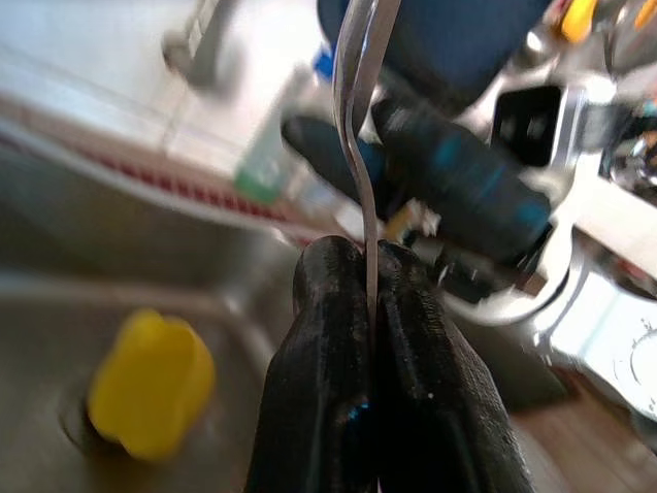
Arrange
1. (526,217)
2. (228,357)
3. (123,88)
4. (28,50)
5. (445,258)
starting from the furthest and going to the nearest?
(228,357), (123,88), (28,50), (445,258), (526,217)

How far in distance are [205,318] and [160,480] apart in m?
0.200

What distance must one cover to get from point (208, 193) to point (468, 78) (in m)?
0.377

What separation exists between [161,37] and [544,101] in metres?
0.384

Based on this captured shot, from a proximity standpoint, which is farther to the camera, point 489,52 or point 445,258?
point 489,52

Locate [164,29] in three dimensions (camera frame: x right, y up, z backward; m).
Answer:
(-0.164, 0.218, -0.415)

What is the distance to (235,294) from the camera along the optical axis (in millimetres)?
550

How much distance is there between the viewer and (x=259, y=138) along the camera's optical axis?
1.676ft

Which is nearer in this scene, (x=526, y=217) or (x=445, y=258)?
(x=526, y=217)

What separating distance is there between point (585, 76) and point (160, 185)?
1.256ft

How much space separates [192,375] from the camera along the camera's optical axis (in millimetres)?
362

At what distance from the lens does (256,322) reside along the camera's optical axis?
1.809ft

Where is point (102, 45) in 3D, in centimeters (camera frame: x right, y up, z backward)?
(-21.7, 19.2, -39.8)

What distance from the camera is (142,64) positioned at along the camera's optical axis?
42.5 centimetres

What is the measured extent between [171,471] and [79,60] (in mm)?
394

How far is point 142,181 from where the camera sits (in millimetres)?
418

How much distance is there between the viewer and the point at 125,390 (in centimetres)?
36.7

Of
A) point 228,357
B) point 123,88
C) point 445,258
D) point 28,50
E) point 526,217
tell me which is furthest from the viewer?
point 228,357

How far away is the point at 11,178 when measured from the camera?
0.340 meters

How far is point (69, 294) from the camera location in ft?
1.400

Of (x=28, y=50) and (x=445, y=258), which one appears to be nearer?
(x=445, y=258)

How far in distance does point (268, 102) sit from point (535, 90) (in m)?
0.400

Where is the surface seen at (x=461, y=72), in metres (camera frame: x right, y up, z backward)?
(0.178, 0.233, -0.552)
